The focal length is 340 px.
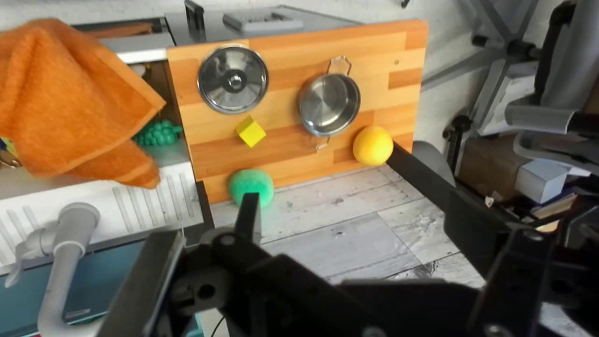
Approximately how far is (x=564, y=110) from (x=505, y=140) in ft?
2.190

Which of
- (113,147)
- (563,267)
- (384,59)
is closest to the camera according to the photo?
(563,267)

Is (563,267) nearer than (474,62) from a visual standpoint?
Yes

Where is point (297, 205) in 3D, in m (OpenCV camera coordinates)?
(-0.005, 0.057, 0.548)

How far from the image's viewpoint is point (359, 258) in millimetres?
444

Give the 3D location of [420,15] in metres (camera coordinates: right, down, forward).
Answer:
(0.453, -0.580, 1.292)

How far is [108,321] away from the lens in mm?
79

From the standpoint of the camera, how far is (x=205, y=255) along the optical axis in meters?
0.112

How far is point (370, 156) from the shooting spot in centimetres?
58.3

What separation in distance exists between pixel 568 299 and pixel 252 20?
2.182 ft

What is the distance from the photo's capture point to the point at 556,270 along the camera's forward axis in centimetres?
11.2

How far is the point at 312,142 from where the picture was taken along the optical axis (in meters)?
0.575

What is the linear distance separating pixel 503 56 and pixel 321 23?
0.907 meters

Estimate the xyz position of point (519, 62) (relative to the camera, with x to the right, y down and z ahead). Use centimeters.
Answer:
(76.9, -37.5, 120.5)

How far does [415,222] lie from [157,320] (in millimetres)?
466

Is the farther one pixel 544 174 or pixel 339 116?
pixel 544 174

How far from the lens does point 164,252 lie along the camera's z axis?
0.103 metres

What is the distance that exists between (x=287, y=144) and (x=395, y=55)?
25.3 centimetres

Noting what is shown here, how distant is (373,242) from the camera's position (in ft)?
1.540

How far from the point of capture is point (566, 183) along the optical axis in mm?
1223

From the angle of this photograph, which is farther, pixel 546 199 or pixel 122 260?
pixel 546 199

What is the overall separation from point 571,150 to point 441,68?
0.710 m

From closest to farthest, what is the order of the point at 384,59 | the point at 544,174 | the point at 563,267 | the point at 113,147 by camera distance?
the point at 563,267 < the point at 113,147 < the point at 384,59 < the point at 544,174
